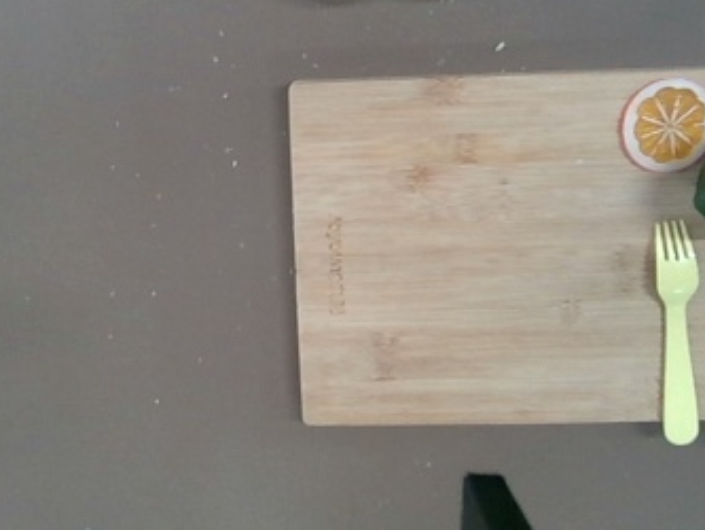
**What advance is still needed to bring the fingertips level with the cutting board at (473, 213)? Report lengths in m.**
0.36

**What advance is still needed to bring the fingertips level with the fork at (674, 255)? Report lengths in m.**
0.35

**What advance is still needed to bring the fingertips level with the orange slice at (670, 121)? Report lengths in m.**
0.34

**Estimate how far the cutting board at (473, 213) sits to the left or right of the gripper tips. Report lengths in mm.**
136 right

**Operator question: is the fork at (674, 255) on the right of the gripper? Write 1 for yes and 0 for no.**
1

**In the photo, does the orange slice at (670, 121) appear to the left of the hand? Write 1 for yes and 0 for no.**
0

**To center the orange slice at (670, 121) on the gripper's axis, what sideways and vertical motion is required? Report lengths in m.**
0.25 right, 0.06 up

